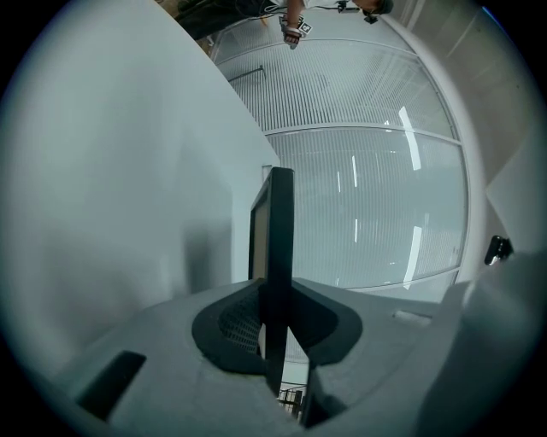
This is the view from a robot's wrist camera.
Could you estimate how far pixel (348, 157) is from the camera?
67.0 cm
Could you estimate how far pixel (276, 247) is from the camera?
8.8 cm
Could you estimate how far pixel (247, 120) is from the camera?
30.5 cm
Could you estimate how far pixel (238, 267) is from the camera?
26.6 cm
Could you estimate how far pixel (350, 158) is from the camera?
66.7 cm
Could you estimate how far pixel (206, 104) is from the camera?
15.9 cm
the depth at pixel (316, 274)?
79.5 cm
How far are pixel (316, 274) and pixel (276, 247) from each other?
84.3 cm
